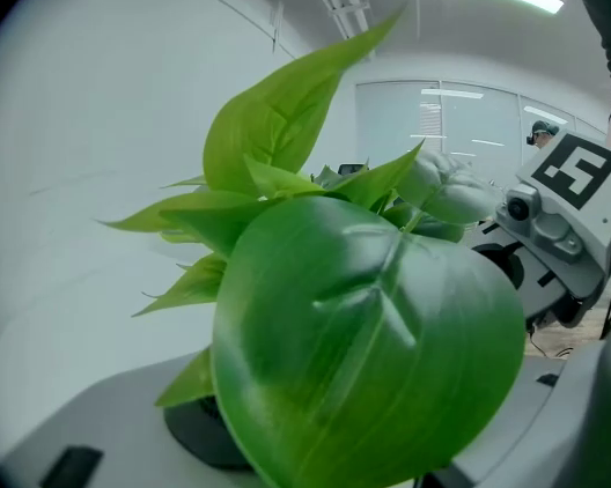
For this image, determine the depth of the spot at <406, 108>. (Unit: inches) 62.6 inches from the camera.
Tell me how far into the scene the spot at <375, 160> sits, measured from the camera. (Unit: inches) The camera is 77.8 inches from the spot at <375, 160>.
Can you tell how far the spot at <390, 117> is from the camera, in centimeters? The spot at <390, 117> sits about 171.8 centimeters away.
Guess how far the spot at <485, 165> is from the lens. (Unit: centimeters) It's about 133.6 centimeters away.
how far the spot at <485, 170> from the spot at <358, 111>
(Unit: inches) Roughly 67.1 inches in a straight line.
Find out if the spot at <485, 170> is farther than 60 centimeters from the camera yes
